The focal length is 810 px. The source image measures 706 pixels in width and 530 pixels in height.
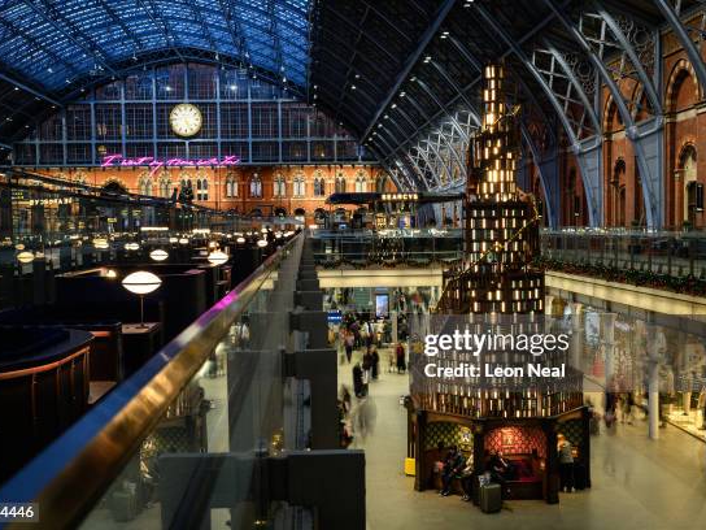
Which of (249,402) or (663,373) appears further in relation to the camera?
(663,373)

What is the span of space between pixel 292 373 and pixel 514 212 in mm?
17971

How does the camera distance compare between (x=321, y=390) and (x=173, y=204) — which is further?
(x=173, y=204)

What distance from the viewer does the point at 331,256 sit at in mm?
42611

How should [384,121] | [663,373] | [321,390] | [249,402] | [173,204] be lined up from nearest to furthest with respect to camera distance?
[249,402] → [321,390] → [663,373] → [173,204] → [384,121]

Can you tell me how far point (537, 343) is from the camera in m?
17.8

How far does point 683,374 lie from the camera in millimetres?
18366

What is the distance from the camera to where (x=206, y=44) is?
76.5 metres

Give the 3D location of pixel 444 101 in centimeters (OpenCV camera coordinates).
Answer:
(547, -974, 4849)

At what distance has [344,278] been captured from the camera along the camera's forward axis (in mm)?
42468

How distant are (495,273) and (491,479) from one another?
559 centimetres

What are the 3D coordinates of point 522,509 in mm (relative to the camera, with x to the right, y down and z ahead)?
(3831, 5537, 18390)

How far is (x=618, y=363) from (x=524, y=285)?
133 inches

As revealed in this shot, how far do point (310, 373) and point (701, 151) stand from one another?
77.1ft

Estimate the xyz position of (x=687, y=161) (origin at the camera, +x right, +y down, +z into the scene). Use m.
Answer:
(10.79, -3.33, 26.35)

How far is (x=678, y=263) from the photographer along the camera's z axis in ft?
64.6

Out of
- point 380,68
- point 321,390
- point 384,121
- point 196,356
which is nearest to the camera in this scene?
point 196,356

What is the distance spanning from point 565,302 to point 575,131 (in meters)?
9.07

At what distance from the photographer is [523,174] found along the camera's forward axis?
46541mm

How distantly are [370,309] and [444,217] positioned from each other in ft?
88.4

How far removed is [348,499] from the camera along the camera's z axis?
2733mm

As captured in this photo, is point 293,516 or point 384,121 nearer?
point 293,516

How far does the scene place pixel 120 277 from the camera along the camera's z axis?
58.8 ft
